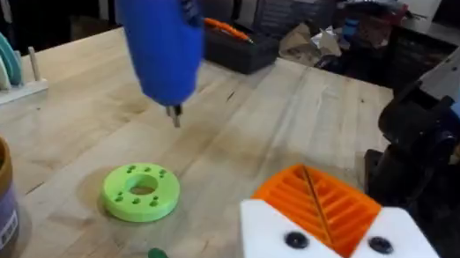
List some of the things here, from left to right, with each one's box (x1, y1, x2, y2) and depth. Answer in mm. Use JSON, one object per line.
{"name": "lime green plastic ring", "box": [102, 163, 181, 222], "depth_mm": 399}
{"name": "orange tool", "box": [204, 18, 254, 44], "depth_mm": 852}
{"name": "black box", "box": [204, 28, 279, 74], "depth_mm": 778}

